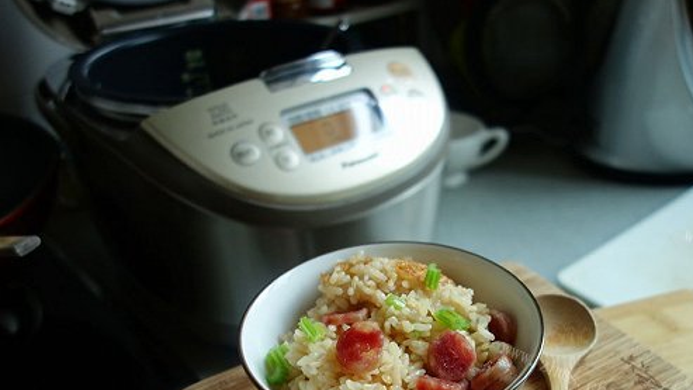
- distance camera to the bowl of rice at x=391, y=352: 42 centimetres
